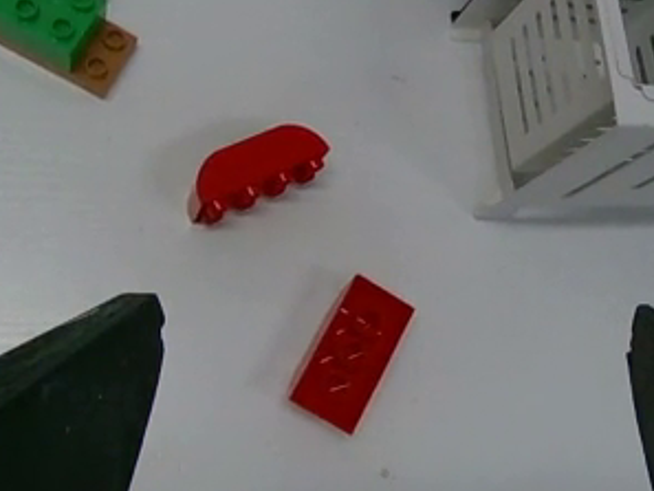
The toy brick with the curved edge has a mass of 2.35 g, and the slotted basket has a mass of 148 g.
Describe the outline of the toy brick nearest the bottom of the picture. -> Rectangular
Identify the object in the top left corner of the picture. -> It is a green toy building brick stacked on a brown one.
I want to know how far point (95,289) is from the camera. (in m) Roughly is fine. Reply in plain English. -> Around 0.38 m.
what is distance of the flat red lego at (353,351) to the camera
(in m) Roughly is fine. Reply in plain English. -> Its depth is about 0.38 m.
Estimate how far from the lens point (637,472) is. (in m) Roughly is fine. Reply in plain English. -> Maybe 0.43 m.
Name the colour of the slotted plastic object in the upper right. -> White
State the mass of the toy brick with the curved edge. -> 2.35 g
